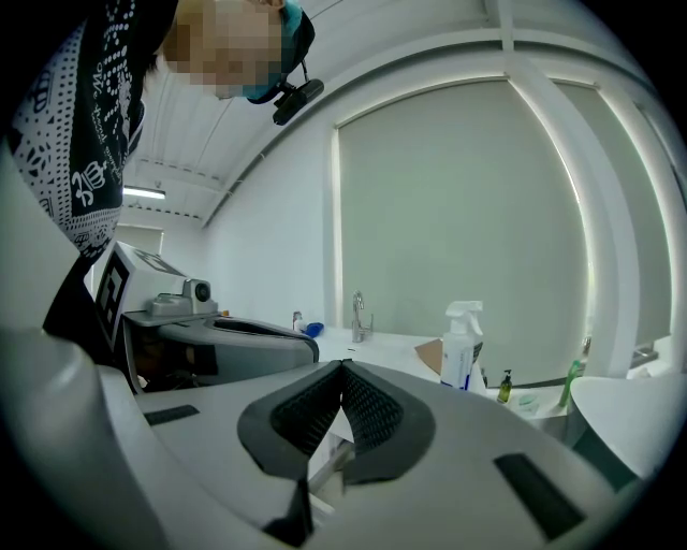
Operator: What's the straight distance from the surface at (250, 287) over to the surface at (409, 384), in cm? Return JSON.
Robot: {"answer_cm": 176.4}
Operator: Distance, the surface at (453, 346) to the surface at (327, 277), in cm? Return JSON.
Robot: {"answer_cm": 83.9}
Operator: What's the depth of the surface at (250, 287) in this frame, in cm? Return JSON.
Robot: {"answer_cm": 151.3}
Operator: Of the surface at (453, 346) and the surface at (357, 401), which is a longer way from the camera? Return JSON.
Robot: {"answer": "surface at (453, 346)"}
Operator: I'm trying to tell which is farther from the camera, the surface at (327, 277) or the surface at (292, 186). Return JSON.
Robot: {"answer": "surface at (292, 186)"}
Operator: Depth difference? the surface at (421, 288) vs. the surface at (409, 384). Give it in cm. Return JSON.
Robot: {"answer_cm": 77.2}
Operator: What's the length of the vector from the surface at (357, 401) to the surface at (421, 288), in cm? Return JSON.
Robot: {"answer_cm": 86.3}
